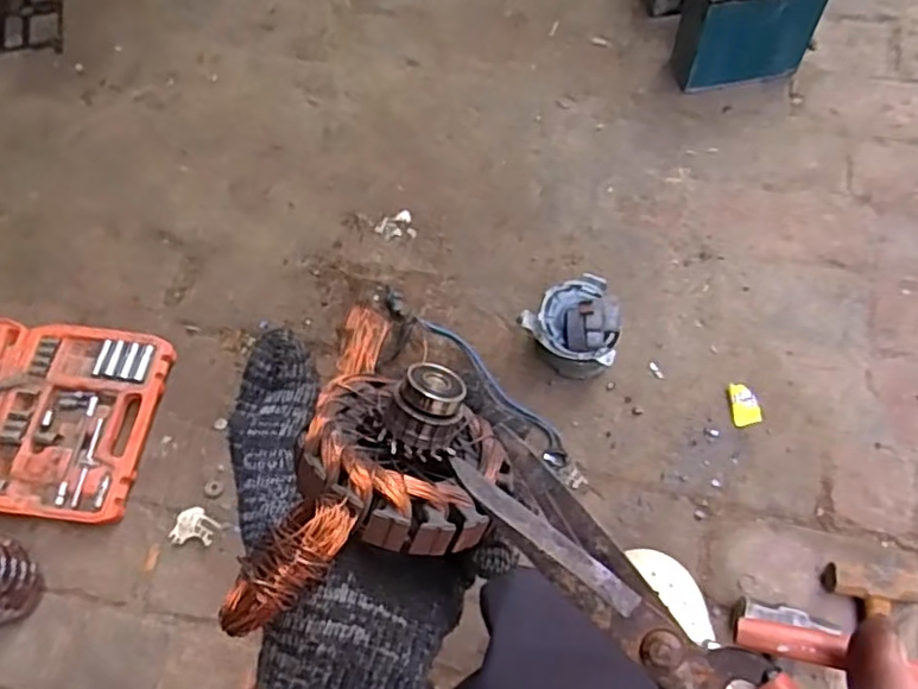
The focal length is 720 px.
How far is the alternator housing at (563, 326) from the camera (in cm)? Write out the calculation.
Edge pixels: (551, 286), (609, 367)
Real span ~ 12.5 cm
Span in the image = sqrt((609 - 551)**2 + (367 - 286)**2) = 100 px
Depth = focal length * real span / span in the image = 720 * 12.5 / 100 = 90.0 cm
